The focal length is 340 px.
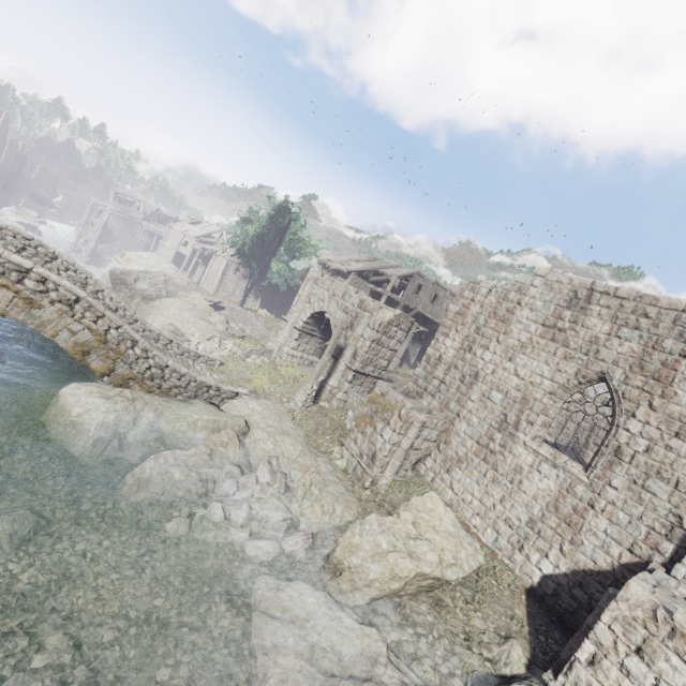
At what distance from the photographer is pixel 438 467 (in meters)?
13.9

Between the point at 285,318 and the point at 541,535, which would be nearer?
the point at 541,535

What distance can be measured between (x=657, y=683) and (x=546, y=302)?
10.2 metres

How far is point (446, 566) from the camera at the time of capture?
907cm

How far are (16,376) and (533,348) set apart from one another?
19.1 metres

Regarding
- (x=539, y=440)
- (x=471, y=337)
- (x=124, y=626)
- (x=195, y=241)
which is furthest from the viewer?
(x=195, y=241)

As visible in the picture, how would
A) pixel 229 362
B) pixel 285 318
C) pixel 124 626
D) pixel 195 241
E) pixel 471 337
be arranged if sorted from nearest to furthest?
1. pixel 124 626
2. pixel 471 337
3. pixel 229 362
4. pixel 285 318
5. pixel 195 241

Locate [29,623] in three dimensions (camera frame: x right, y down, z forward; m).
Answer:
(-5.76, 5.15, 6.30)

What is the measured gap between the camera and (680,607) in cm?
730

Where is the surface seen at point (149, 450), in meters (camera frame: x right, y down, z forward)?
(-6.60, 3.68, 11.70)

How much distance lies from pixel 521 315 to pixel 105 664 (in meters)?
14.8

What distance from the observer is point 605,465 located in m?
10.2

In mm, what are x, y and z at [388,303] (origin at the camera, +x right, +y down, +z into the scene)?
(4370, -3753, 32906)

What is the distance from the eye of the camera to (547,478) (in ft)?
36.7

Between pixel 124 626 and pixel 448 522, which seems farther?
pixel 448 522

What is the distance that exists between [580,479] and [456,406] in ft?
15.5

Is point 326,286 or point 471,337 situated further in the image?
point 326,286

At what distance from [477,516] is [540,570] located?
7.52ft

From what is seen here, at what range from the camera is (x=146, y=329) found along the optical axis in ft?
52.9

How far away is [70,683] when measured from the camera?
574 cm

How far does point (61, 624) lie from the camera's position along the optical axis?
21.2ft

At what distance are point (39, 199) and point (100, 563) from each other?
93.7 m

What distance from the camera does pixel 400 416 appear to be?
12.8 meters
